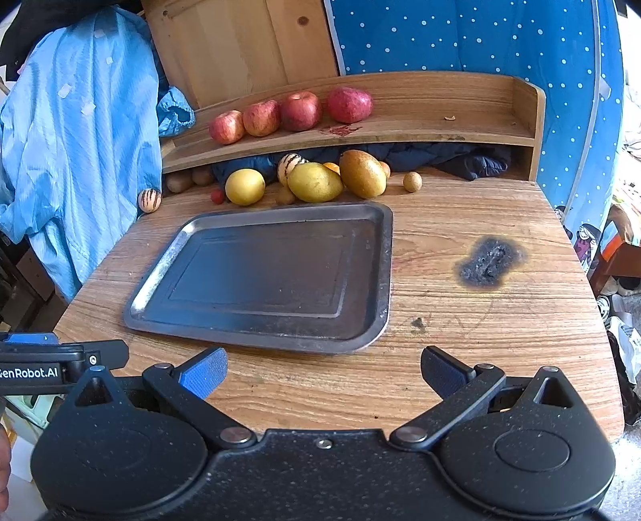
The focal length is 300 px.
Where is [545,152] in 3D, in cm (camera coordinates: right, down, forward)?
(37.3, -20.9, 37.1)

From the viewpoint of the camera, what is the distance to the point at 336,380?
218 millimetres

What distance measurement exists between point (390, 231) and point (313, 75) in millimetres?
327

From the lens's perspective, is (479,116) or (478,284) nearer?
(478,284)

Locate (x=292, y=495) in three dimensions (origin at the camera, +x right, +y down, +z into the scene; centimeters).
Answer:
(-0.5, 3.7, 4.0)

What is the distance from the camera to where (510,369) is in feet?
0.61

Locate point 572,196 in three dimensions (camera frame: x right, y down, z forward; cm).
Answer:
(45.0, -14.6, 38.9)

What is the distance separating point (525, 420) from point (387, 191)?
0.36 meters

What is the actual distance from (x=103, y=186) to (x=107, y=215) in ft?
0.18

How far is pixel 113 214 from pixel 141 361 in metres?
0.34

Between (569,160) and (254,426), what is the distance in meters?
0.58

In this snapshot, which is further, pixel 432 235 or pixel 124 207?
pixel 124 207

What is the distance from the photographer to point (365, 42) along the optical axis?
0.36 meters

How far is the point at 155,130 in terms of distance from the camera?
1.494ft

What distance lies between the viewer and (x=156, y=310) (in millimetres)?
314

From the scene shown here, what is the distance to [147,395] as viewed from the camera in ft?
0.25

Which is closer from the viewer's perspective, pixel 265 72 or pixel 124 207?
pixel 265 72

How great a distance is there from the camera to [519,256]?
259 mm

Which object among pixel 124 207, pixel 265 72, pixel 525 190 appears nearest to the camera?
pixel 525 190

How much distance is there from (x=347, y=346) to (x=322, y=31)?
18.22 inches

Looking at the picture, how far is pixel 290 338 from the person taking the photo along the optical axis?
242mm

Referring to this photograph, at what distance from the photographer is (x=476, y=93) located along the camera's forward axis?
0.36 m

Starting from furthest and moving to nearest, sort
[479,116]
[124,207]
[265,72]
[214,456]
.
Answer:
1. [124,207]
2. [265,72]
3. [479,116]
4. [214,456]
